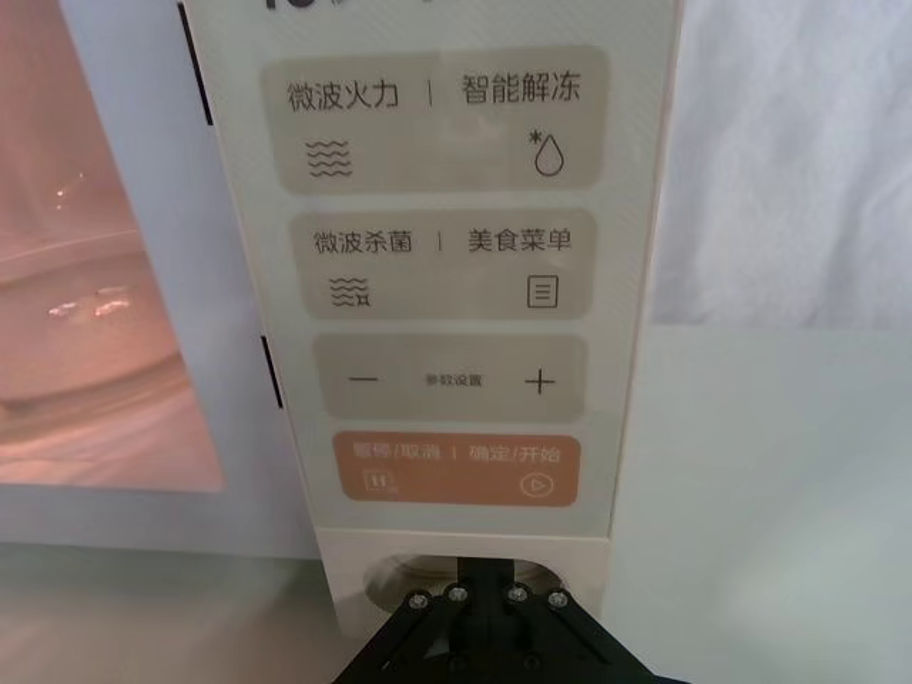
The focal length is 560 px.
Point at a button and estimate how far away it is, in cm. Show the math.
Position in the image: (489, 378)
Edges: (321, 379), (584, 379)
Size in pixels = 584 - 321 = 263 px
Actual size ≈ 5.7 cm
Depth = focal length * actual size / size in pixels = 560 * 5.7 / 263 = 12.1 cm
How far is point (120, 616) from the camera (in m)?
0.200
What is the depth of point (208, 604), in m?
0.203
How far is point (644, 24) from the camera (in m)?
0.085
